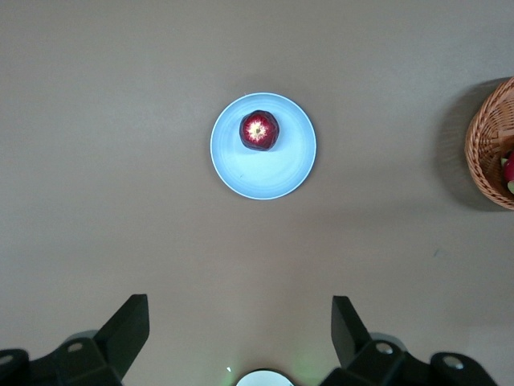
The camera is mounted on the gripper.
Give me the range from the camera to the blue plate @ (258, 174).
That's 61.4 cm.

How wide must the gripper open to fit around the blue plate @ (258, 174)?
19.9 cm or so.

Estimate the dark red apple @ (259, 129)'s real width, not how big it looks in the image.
It measures about 6.7 cm.

